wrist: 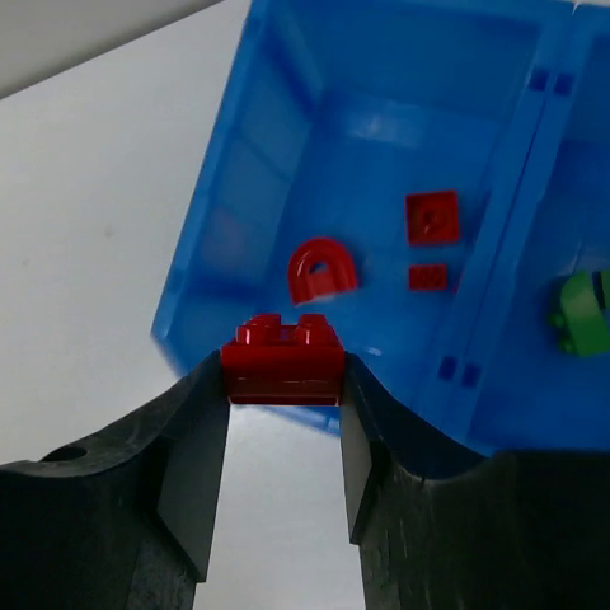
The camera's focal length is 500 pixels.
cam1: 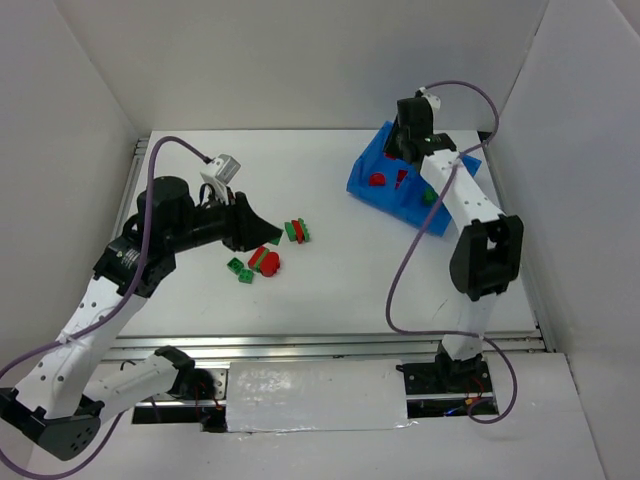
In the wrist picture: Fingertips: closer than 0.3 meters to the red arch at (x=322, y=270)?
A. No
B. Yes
B
